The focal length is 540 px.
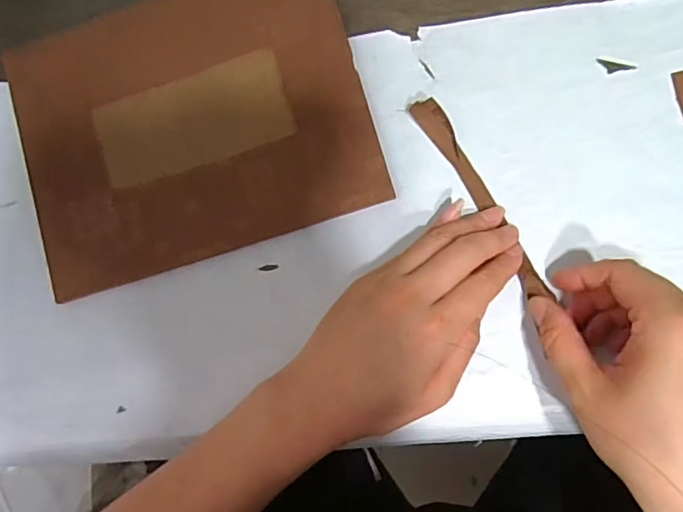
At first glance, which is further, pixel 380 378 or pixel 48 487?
pixel 48 487

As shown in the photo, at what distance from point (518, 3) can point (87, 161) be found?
0.30 meters

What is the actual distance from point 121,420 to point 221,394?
0.07m

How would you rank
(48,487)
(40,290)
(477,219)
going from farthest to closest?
(48,487), (40,290), (477,219)

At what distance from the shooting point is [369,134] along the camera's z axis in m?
0.35

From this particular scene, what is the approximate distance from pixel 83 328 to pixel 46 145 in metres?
0.13

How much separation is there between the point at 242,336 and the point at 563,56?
0.865 ft

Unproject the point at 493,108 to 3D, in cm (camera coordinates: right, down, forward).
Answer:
(9.3, -9.0, 34.0)

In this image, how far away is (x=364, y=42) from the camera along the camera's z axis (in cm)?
36.0

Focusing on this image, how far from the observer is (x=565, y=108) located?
13.19 inches

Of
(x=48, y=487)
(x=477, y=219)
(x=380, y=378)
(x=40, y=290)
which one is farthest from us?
(x=48, y=487)

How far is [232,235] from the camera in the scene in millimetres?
353

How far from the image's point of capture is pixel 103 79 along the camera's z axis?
372 mm

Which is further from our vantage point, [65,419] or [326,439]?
[65,419]

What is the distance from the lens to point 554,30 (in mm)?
345

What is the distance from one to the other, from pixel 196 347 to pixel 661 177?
30.3 cm

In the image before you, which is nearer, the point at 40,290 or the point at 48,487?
the point at 40,290

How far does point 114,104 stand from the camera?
36.9 cm

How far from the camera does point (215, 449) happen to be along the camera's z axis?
286 millimetres

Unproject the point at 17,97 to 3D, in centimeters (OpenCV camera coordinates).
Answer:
(-22.5, -10.8, 37.9)

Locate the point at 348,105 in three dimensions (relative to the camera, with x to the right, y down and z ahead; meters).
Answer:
(0.004, -0.095, 0.352)

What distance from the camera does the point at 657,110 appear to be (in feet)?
1.08

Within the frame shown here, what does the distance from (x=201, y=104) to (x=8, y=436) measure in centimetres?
25.6
